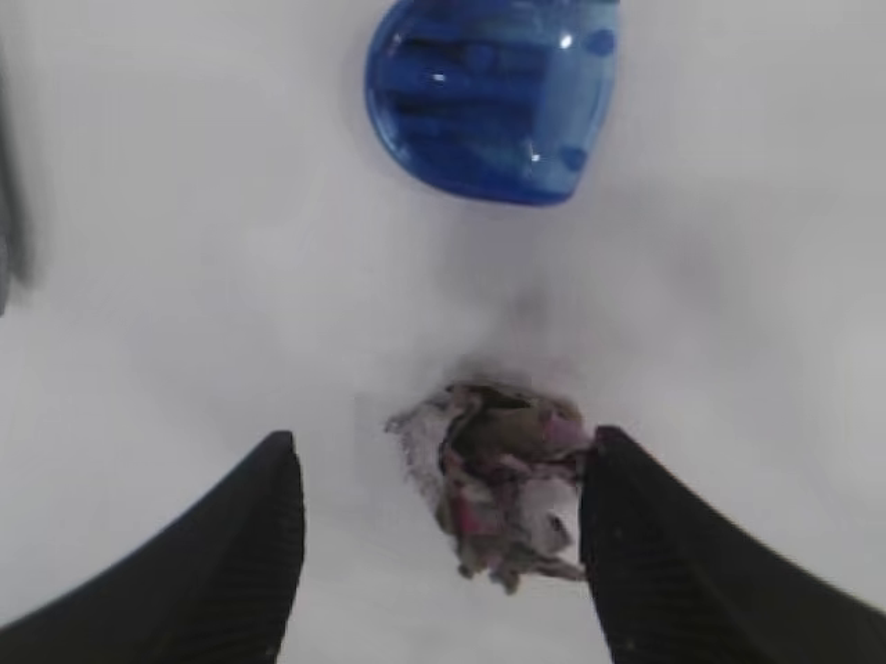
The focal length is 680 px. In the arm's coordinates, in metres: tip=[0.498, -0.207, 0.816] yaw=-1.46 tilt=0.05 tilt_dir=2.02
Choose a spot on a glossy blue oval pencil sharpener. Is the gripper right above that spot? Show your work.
Glossy blue oval pencil sharpener: at (490, 90)
Spot straight below the gripper: (440, 411)
Gap right in the image ≈ 0.008 m
Gap up in the image ≈ 0.060 m
Image right, in the arm's axes = (cos(yaw), sin(yaw)) = (cos(-1.46), sin(-1.46)) = (0.111, -0.994)
Image up, in the arm's axes = (-sin(yaw), cos(yaw)) = (0.994, 0.111)
Move = gap right × image right + gap up × image up = 0.008 × (0.111, -0.994) + 0.060 × (0.994, 0.111) = (0.061, -0.001) m
Goal = tip + move = (0.498, -0.207) + (0.061, -0.001) = (0.559, -0.208) m
Length of the move = √(0.061² + (-0.001)²) = 0.061 m
Lined up (within 0.02 m)? 0.061 ≥ 0.02, so no
